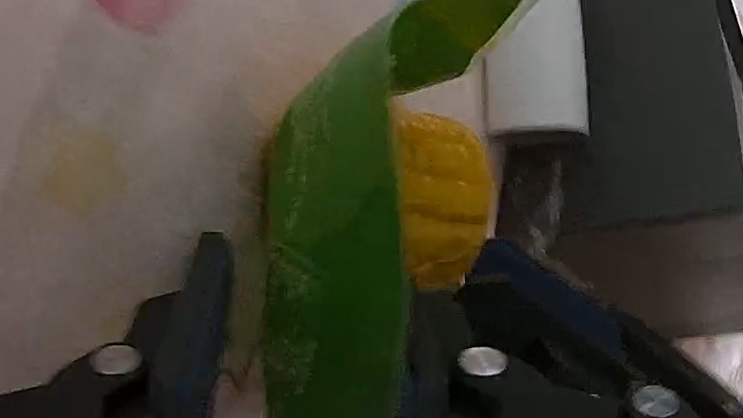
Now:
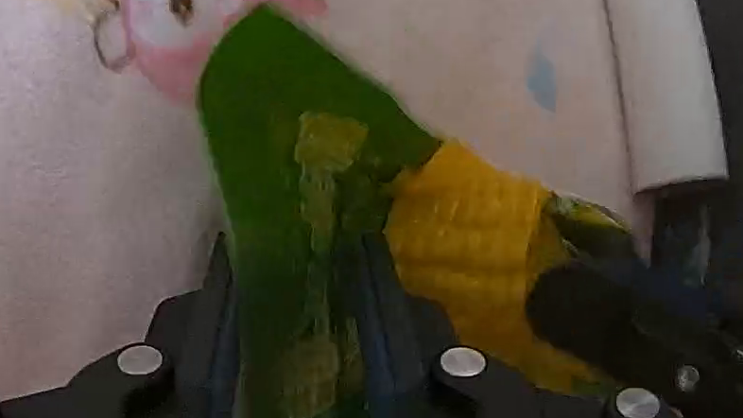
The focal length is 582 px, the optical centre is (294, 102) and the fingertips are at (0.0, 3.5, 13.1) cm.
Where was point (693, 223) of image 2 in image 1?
[544, 174]
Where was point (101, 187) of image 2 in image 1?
out of view
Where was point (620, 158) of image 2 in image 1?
[478, 95]
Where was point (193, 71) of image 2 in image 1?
out of view
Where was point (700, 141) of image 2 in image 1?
[565, 95]
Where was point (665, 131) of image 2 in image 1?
[530, 78]
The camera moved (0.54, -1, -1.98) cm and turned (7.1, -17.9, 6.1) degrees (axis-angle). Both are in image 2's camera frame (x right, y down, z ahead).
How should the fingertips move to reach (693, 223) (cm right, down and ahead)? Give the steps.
Same point in image 1: (544, 174)
Lens distortion: too large to triangulate
Depth ≈ 20.0 cm
Right of the camera ≈ 16.9 cm
Down from the camera ≈ 5.1 cm
From the fingertips = (right, down, depth) − fingertips = (16.9, 5.1, 20.0) − (0.0, 3.5, 13.1) = (16.9, 1.6, 6.9) cm
If I closed now, would that point be between the fingertips? no
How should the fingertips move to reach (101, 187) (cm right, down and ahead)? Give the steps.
Same point in image 1: out of view, so can't triangulate
Depth ≈ 11.6 cm
Right of the camera ≈ -4.0 cm
Down from the camera ≈ 1.8 cm
From the fingertips = (right, down, depth) − fingertips = (-4.0, 1.8, 11.6) − (0.0, 3.5, 13.1) = (-4.0, -1.7, -1.5) cm
If I closed now, would that point be between the fingertips? no
